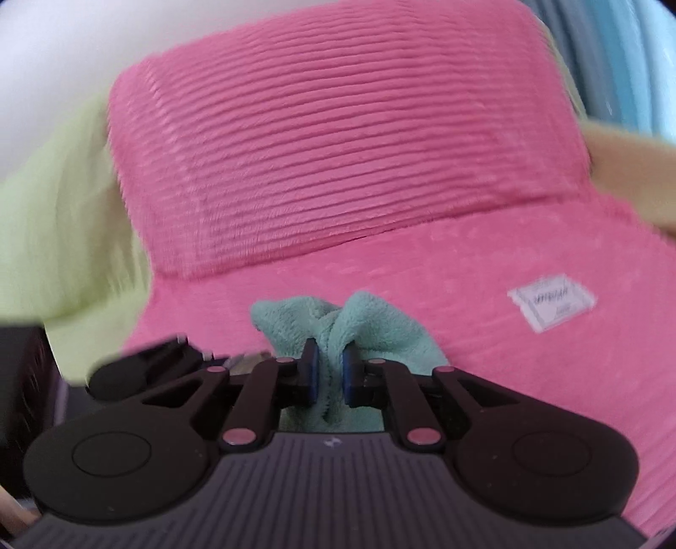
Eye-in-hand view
(1) Give me the difference in range between the spot at <295, 103> and the spot at <529, 270>, the first being farther.
Solution: approximately 6.9 cm
(2) Give me the difference in range between the spot at <460, 212> and the spot at <462, 265>, the first being farther.
Solution: approximately 7.2 cm
(3) Distance of the spot at <436, 186> from the lens?
Solution: approximately 42.5 cm
